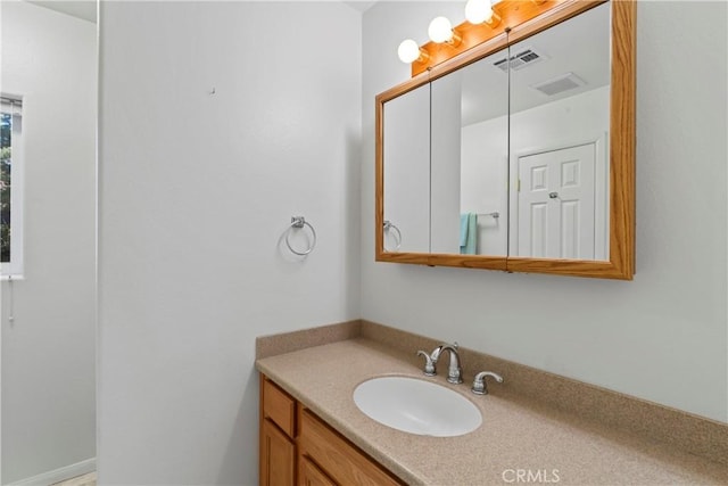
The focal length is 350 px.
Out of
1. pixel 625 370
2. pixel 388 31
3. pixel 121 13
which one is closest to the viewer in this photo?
pixel 625 370

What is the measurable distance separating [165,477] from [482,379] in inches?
48.3

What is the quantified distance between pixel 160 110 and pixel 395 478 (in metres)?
1.41

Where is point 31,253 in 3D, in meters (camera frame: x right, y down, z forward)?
(-1.72, 0.05, 1.79)

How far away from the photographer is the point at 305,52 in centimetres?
164

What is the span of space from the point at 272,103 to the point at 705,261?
1.56 metres

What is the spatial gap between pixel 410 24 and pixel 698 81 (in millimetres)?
1122

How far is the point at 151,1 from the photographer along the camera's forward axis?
1.27 m

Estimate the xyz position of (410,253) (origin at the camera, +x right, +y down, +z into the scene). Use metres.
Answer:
(0.20, 0.04, 1.50)

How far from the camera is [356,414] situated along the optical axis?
1019 millimetres

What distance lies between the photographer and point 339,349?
1.62 meters

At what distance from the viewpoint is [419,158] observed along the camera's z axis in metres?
1.52

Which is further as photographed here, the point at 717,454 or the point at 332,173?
the point at 332,173

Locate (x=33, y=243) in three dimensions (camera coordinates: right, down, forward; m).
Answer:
(-1.71, 0.00, 1.80)

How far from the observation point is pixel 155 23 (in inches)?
50.2

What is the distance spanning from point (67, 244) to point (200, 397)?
1246 mm

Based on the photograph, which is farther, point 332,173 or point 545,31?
point 332,173

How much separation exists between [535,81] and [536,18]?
187mm

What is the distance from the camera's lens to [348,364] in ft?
4.66

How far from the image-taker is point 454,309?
1391 mm

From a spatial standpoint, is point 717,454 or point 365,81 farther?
point 365,81

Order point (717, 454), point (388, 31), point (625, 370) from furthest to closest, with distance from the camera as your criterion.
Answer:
point (388, 31)
point (625, 370)
point (717, 454)

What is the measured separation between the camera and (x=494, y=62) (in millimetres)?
1191
